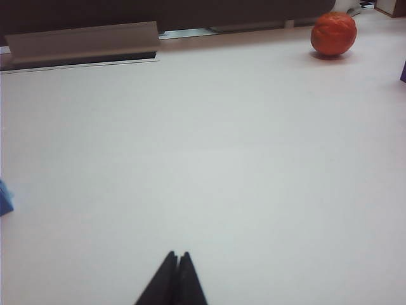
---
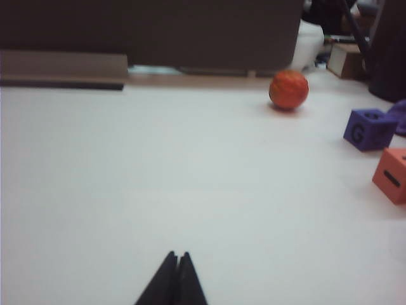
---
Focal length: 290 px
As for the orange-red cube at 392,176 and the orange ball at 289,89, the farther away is the orange ball.
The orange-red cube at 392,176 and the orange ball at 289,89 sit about 26 cm from each other.
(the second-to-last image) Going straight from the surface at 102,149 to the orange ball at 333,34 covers 43 cm.
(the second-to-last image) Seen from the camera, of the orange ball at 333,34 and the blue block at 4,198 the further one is the orange ball.
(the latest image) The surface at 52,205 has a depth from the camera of 33 cm.
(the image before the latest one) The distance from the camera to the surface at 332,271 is 22 cm.
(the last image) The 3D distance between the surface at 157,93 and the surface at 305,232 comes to 45 cm.
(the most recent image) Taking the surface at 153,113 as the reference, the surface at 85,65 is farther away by 14 cm.
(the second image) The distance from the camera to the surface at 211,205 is 34 cm.
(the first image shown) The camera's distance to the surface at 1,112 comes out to 48 cm.
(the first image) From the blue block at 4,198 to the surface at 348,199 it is 33 cm.
